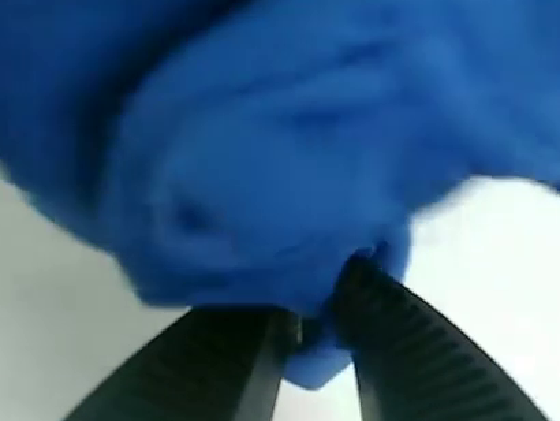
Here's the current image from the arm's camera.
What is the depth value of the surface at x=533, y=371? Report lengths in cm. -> around 14.0 centimetres
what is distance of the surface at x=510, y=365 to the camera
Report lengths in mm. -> around 140 millimetres
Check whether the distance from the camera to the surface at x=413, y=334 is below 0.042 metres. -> no
